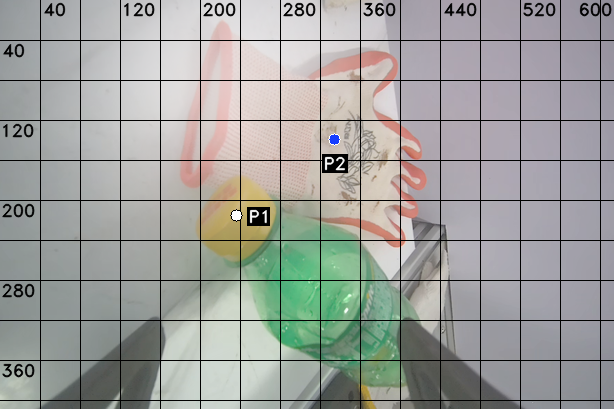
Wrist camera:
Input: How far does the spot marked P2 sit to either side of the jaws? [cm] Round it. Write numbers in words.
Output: Right by four centimetres
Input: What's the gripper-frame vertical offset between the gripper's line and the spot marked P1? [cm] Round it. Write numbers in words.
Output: Up by five centimetres
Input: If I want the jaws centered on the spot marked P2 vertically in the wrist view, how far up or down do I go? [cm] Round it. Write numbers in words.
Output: Up by five centimetres
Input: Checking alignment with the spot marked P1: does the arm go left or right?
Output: Left
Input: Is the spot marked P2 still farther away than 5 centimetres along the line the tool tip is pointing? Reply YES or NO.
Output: YES
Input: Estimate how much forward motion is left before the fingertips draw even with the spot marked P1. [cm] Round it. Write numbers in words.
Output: One centimetre
